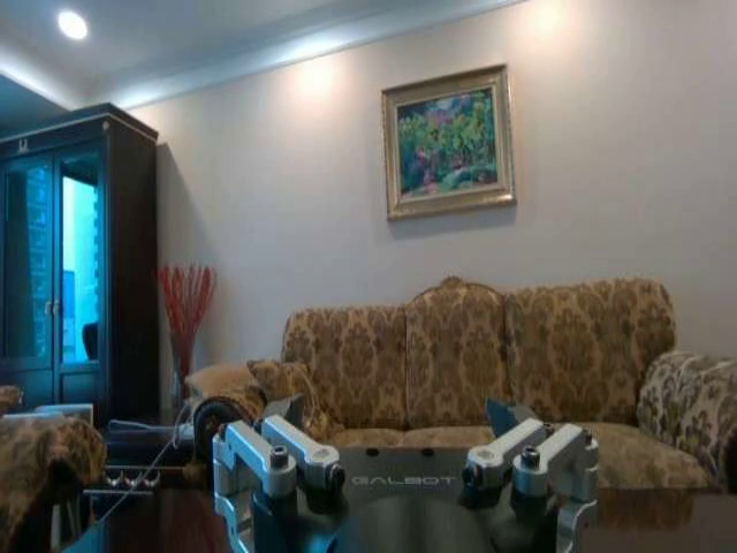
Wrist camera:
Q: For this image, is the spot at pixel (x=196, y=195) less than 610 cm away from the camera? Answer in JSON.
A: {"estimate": true}
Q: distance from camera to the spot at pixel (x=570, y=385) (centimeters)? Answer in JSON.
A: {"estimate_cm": 178}
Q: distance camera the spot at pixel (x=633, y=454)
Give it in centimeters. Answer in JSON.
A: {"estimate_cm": 128}
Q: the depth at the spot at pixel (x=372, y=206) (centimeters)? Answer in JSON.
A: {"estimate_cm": 248}
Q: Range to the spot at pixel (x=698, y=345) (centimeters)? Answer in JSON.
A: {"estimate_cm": 198}
